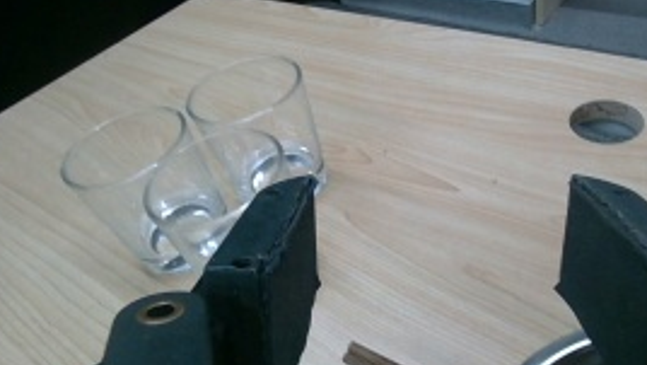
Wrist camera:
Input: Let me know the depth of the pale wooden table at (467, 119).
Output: The camera is 15.2 inches from the pale wooden table at (467, 119).
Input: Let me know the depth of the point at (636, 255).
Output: The camera is 2.8 inches from the point at (636, 255).
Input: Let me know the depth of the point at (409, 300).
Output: The camera is 11.3 inches from the point at (409, 300).
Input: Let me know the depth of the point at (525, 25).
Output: The camera is 60.5 inches from the point at (525, 25).
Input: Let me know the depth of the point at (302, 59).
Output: The camera is 20.3 inches from the point at (302, 59).
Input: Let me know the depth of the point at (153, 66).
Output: The camera is 23.0 inches from the point at (153, 66).
